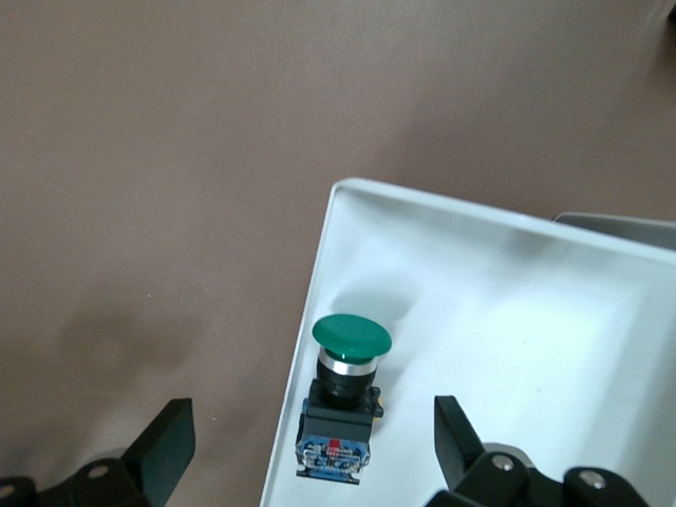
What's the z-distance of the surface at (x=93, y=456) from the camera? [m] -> 0.334 metres
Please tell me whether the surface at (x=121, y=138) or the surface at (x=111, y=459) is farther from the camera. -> The surface at (x=121, y=138)
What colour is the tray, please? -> It is white.
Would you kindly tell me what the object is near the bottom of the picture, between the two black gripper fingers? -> It is a push button switch with a mushroom-shaped cap.
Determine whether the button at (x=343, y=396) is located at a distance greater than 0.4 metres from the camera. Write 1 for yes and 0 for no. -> 0
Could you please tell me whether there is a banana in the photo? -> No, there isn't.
